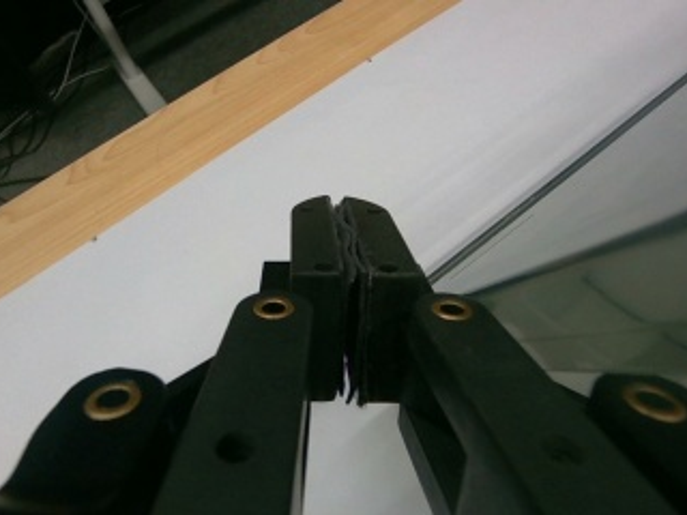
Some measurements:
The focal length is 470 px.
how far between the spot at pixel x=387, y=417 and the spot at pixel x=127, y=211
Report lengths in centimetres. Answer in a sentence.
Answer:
The distance of the spot at pixel x=387, y=417 from the spot at pixel x=127, y=211 is about 20.8 centimetres.
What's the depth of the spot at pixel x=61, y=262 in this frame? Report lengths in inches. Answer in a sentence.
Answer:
In this image, the depth of the spot at pixel x=61, y=262 is roughly 9.6 inches.
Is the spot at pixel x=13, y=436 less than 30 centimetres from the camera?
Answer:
yes
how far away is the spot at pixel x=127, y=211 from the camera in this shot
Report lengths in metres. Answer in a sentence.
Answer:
The z-distance from the camera to the spot at pixel x=127, y=211 is 0.287 metres.
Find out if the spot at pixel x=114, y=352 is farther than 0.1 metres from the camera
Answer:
yes
